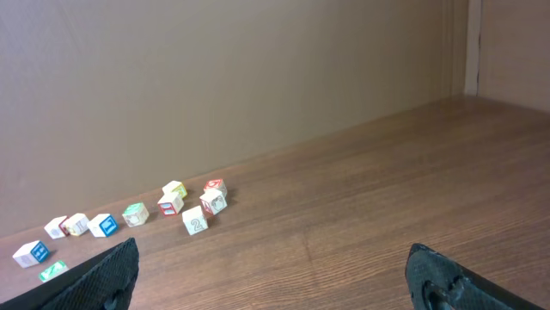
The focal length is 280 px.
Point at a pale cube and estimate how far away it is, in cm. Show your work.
Location: (193, 218)
Edges: (190, 209), (199, 231)
Size in pixels = √((199 − 190)² + (231 − 209)²) = 24 px
Actual size ≈ 3.7 cm
Distance = focal length × actual size ÷ size in pixels = 280 × 3.7 ÷ 24 = 43.2 cm
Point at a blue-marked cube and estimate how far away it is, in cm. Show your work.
Location: (101, 225)
Edges: (96, 217), (109, 234)
Size in pixels = √((109 − 96)² + (234 − 217)²) = 21 px
Actual size ≈ 3.9 cm
Distance = focal length × actual size ÷ size in pixels = 280 × 3.9 ÷ 21 = 52.0 cm
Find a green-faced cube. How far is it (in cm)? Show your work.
Location: (136, 213)
Edges: (130, 205), (140, 224)
Size in pixels = √((140 − 130)² + (224 − 205)²) = 21 px
Actual size ≈ 4.0 cm
Distance = focal length × actual size ÷ size in pixels = 280 × 4.0 ÷ 21 = 53.3 cm
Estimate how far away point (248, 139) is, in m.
0.624
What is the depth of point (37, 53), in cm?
49.9
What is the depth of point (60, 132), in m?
0.554
